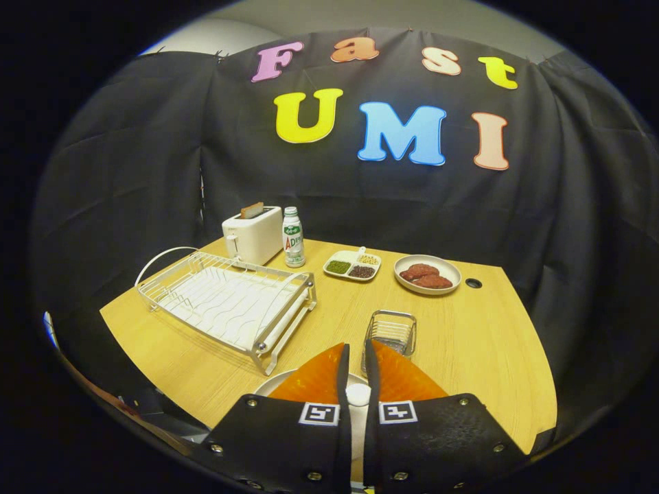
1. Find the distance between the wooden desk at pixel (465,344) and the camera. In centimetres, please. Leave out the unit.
34.2
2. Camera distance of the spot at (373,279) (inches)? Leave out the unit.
24.1
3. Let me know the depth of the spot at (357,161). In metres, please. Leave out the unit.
0.827
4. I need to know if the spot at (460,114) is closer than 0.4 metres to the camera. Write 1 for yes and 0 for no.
0
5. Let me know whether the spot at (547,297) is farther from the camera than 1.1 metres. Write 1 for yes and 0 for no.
0
